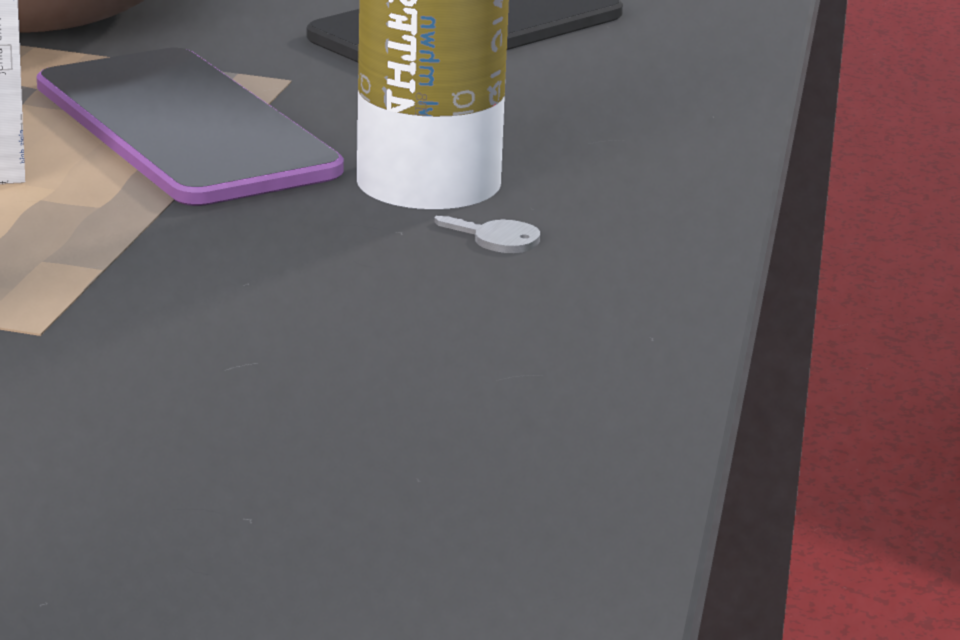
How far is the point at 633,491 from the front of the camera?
839 mm

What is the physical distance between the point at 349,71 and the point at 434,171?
6.48 inches

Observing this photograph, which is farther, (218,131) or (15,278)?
(218,131)

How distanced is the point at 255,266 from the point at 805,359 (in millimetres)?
826

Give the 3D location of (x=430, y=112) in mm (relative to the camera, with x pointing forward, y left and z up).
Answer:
(1026, 20, 83)

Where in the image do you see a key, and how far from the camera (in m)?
(497,233), 1.016 m

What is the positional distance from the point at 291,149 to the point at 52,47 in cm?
18.5

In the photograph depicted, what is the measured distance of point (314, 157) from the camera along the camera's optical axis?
1066 millimetres

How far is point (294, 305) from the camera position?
957 mm

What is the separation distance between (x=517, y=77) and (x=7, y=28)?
0.26 m

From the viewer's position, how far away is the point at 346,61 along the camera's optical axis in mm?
1199

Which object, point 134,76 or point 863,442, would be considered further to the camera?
point 863,442

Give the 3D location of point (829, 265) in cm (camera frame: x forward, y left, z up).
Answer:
(306.5, -41.6, 6.5)

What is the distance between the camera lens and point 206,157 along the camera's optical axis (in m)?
1.06

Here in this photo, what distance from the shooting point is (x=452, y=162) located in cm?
103.7

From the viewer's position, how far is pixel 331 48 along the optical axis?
120.7 centimetres

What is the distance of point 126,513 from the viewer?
0.81 meters

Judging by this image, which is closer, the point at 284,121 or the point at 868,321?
the point at 284,121
